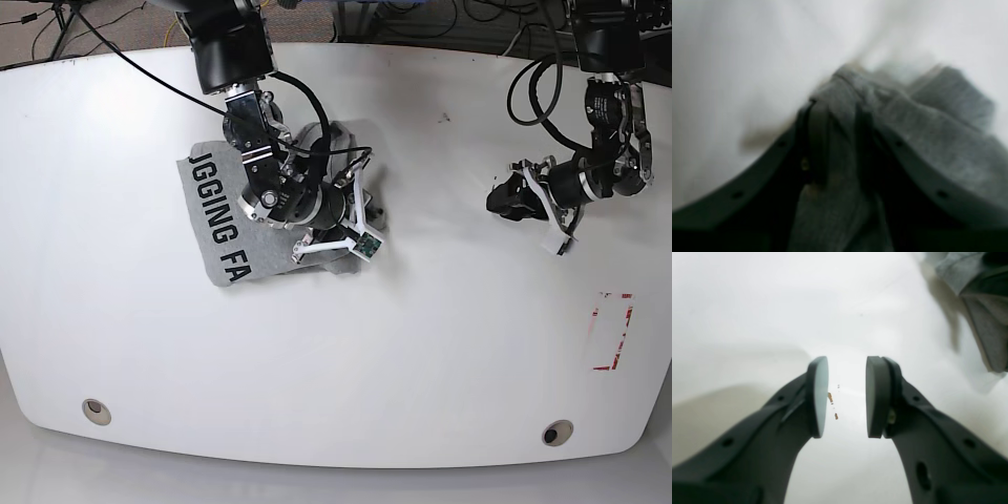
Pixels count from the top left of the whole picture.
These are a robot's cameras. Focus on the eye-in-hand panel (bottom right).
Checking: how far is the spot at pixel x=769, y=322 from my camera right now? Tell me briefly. From the viewpoint of this photo, the spot at pixel x=769, y=322 is 5.3 in away.
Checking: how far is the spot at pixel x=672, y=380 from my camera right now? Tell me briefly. From the viewpoint of this photo, the spot at pixel x=672, y=380 is 4.5 in away.
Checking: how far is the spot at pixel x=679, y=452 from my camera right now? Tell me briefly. From the viewpoint of this photo, the spot at pixel x=679, y=452 is 4.3 in away.
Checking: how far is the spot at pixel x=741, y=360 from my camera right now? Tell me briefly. From the viewpoint of this photo, the spot at pixel x=741, y=360 is 5.0 in away.
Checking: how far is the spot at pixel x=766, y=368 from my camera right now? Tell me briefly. From the viewpoint of this photo, the spot at pixel x=766, y=368 is 5.2 in away.
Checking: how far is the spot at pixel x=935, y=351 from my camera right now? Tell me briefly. From the viewpoint of this photo, the spot at pixel x=935, y=351 is 7.4 in away.
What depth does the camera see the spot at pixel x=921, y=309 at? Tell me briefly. Seen from the camera, the spot at pixel x=921, y=309 lies at a depth of 7.3 in.
